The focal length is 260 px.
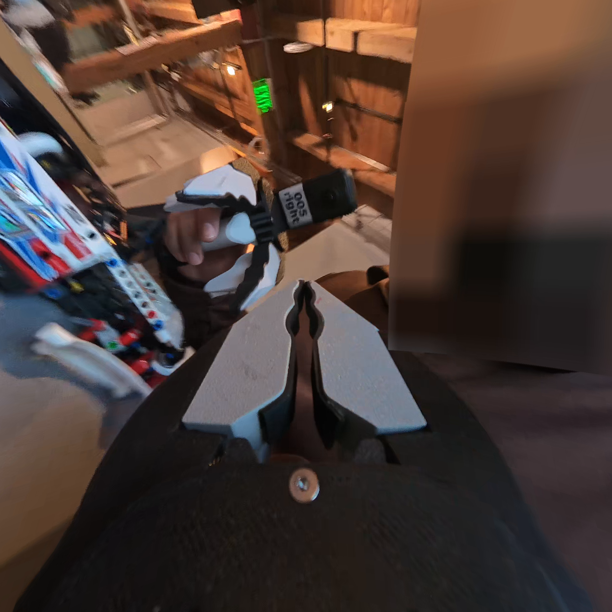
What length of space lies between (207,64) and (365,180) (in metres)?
2.880

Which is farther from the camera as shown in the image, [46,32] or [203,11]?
[203,11]

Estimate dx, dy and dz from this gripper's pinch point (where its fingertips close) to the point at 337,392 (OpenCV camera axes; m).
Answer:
(0.009, 0.039, -0.080)

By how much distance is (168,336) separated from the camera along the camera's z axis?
18.3cm

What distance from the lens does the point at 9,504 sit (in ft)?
0.255

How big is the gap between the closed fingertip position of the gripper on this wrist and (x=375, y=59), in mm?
3612

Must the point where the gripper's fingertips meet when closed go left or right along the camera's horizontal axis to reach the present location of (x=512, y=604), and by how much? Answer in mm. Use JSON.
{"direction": "right", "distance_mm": 30}

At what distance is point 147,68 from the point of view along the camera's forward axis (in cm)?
278.7

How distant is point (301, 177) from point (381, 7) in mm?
2484

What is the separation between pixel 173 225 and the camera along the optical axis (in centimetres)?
24.1

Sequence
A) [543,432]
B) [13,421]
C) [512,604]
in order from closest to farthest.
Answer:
[512,604] < [13,421] < [543,432]

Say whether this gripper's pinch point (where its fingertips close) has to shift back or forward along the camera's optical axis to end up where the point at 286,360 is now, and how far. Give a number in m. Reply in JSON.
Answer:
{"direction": "back", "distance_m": 0.070}

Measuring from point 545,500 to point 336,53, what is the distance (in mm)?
4039

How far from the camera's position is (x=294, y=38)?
292.6cm

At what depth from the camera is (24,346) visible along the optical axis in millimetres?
123

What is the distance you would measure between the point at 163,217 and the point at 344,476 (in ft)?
0.773

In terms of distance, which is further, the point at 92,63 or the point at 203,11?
the point at 203,11

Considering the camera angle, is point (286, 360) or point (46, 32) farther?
point (46, 32)

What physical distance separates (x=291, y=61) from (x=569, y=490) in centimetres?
472.2

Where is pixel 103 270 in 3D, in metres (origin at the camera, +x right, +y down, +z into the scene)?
(-0.145, -0.025, 0.184)

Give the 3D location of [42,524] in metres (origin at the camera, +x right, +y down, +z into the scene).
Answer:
(-0.084, 0.070, 0.082)

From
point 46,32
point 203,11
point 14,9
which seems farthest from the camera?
point 203,11

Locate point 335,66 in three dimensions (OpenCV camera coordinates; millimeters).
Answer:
(349, -2801, 3003)

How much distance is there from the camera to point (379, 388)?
7.4 centimetres

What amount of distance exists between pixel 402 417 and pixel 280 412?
32mm

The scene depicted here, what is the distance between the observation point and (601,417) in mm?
193

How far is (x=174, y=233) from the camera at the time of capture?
9.51 inches
